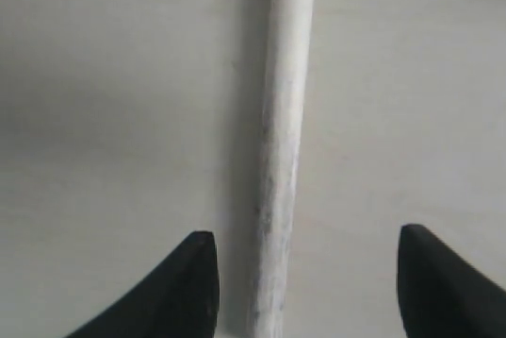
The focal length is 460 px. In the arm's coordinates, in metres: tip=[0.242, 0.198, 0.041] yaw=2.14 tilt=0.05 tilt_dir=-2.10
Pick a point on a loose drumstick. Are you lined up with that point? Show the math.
Loose drumstick: at (278, 143)
Spot straight below the gripper: (306, 178)
Gap right in the image ≈ -0.010 m
Gap up in the image ≈ 0.014 m
Image right, in the arm's axes = (cos(yaw), sin(yaw)) = (cos(2.14), sin(2.14)) = (-0.539, 0.842)
Image up, in the arm's axes = (-sin(yaw), cos(yaw)) = (-0.842, -0.539)
Move = gap right * image right + gap up * image up = -0.010 * (-0.539, 0.842) + 0.014 * (-0.842, -0.539) = (-0.006, -0.016) m
Goal = tip + move = (0.242, 0.198) + (-0.006, -0.016) = (0.236, 0.182) m
Distance to move = sqrt((-0.006)^2 + (-0.016)^2) = 0.017 m
Lined up (within 0.02 m)? 0.017 < 0.02, so yes
